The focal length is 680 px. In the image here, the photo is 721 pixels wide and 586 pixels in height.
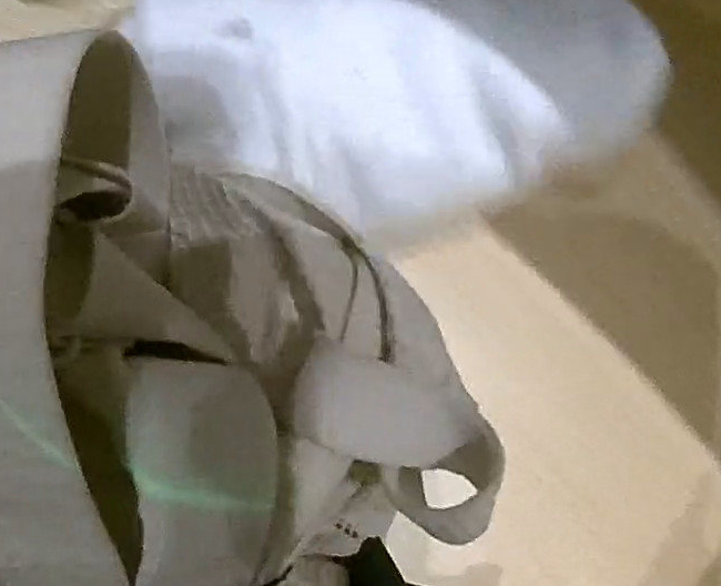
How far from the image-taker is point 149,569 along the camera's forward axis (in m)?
0.07

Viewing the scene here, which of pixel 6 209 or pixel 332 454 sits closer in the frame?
pixel 6 209

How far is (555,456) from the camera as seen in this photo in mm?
170

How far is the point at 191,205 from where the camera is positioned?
0.09m

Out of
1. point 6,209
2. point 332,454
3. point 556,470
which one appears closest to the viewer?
point 6,209

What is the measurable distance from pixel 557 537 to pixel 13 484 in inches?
5.80

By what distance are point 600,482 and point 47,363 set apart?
0.15m

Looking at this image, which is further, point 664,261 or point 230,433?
point 664,261

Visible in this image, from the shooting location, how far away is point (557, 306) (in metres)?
0.17

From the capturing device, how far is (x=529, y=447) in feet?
0.55

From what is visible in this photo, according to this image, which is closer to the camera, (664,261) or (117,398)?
(117,398)

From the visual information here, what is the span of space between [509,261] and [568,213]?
22mm

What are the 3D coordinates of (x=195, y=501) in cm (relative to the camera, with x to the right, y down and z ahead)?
(-1.7, 2.3, 7.1)

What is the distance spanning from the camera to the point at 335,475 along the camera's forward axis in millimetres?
87

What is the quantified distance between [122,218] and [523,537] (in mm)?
136

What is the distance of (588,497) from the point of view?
0.568 feet

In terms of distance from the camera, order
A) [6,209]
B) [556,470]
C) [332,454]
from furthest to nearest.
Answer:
[556,470] > [332,454] > [6,209]

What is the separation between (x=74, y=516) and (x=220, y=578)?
0.060 ft

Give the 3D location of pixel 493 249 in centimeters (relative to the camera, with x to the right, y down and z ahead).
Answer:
(3.3, -1.1, 16.5)

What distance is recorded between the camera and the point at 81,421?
69mm

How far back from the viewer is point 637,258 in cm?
17.7

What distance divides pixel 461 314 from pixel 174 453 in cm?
10.2

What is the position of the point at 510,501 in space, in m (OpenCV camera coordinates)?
(0.040, 0.051, 0.166)
